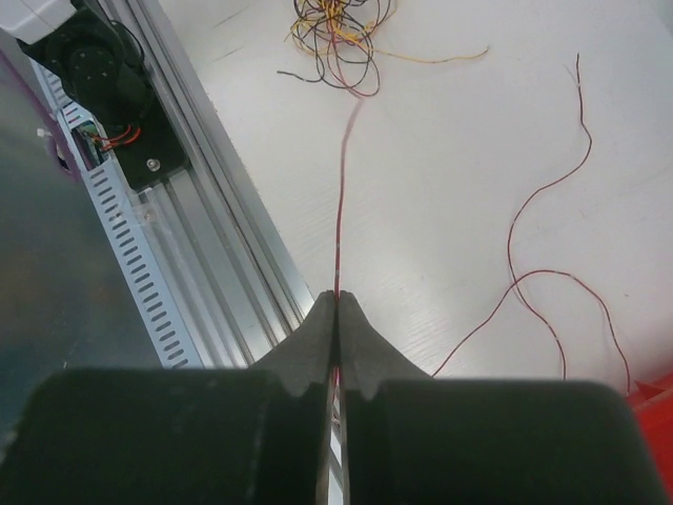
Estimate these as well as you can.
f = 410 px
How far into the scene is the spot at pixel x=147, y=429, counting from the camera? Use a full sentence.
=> The distance from the camera to the spot at pixel x=147, y=429 comes out to 3.1 cm.
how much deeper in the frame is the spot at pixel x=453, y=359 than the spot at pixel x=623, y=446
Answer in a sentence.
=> The spot at pixel x=453, y=359 is farther from the camera than the spot at pixel x=623, y=446 by 35.5 cm.
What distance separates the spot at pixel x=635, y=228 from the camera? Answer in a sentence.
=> Measured from the camera, the spot at pixel x=635, y=228 is 38.6 cm away.
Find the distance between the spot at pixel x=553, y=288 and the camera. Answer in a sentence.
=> The scene depth at the spot at pixel x=553, y=288 is 38.6 cm.
